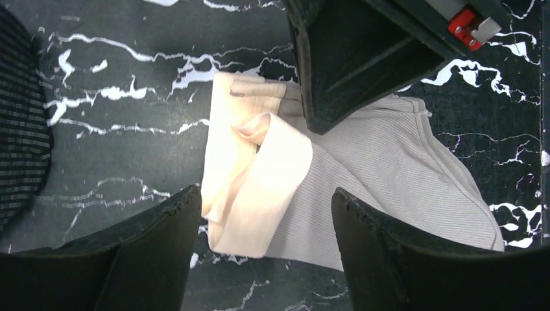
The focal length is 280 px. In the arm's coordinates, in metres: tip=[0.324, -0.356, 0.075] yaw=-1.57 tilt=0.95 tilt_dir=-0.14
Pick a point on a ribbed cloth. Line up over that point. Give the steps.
Ribbed cloth: at (25, 136)
Where the gripper would land: (258, 189)
Offset right in the image: about -0.138 m
Offset up in the image: about 0.031 m
Image right, in the arm's axes = (cos(yaw), sin(yaw)) = (cos(-1.57), sin(-1.57)) = (0.001, -1.000)
Image up, in the arm's axes = (-sin(yaw), cos(yaw)) = (1.000, 0.001)
Move = offset right * image right + offset up * image up = -0.138 * (0.001, -1.000) + 0.031 * (1.000, 0.001) = (0.031, 0.138) m
New position = tip + move = (0.324, -0.356) + (0.031, 0.138) = (0.355, -0.218) m
Distance to move = sqrt(0.031^2 + 0.138^2) = 0.141 m
Lined up before moving (within 0.02 m)? 0.141 >= 0.02, so no
